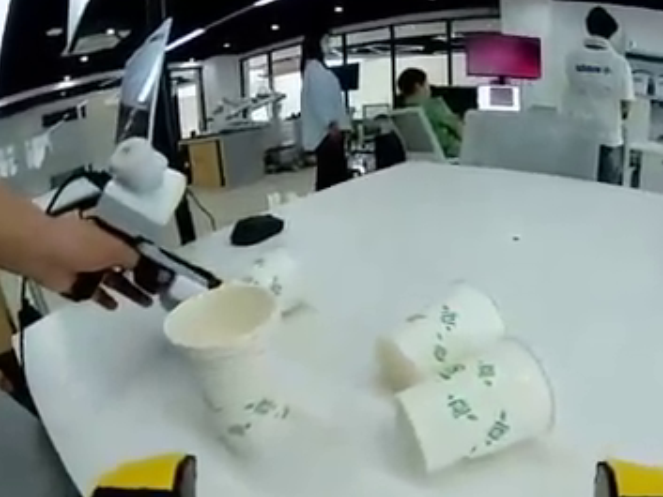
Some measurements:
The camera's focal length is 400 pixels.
Of the two, the point at 596,87 and the point at 342,79, which is closest to the camera? Answer in JSON.
=> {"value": "point at 596,87"}
please estimate depth for the point at 280,179
(Unit: m) Answer in JSON.
=> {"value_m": 5.30}
Let me know the depth of the point at 523,23. (Unit: m) Answer in JSON.
=> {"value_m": 4.15}
Give me the depth of the point at 299,456. (Unit: m) Answer in JSON.
=> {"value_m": 0.24}
So how far is the point at 504,27 from the point at 596,87 in m? Answer in JSON.
=> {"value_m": 3.27}
What's the range from the camera to the point at 504,27 in m? Answer in JSON.
=> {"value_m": 4.31}
Give the depth of the point at 447,147 relative to the camera. (Unit: m) Answer in JSON.
=> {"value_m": 2.25}
